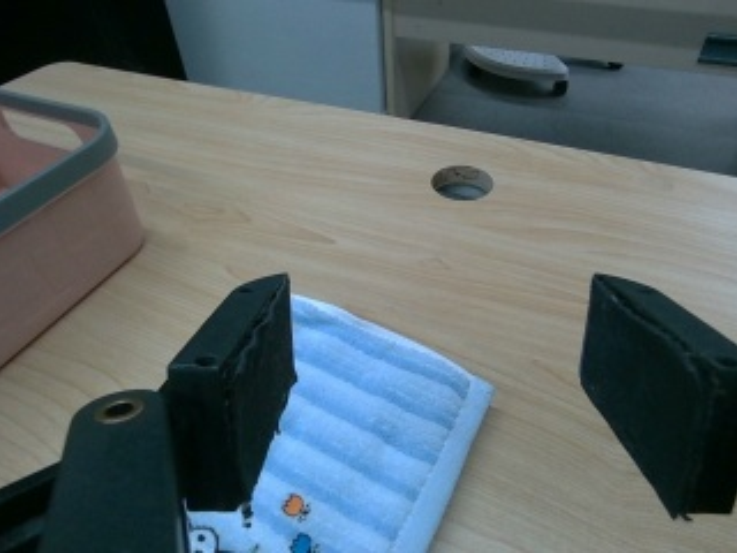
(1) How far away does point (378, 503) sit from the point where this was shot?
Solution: Approx. 20.8 cm.
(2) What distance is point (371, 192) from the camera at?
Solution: Approx. 39.5 cm.
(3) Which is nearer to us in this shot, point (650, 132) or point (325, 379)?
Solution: Point (325, 379).
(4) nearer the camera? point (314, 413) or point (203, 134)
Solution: Point (314, 413).
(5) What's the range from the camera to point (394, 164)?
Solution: Approx. 42.3 cm.
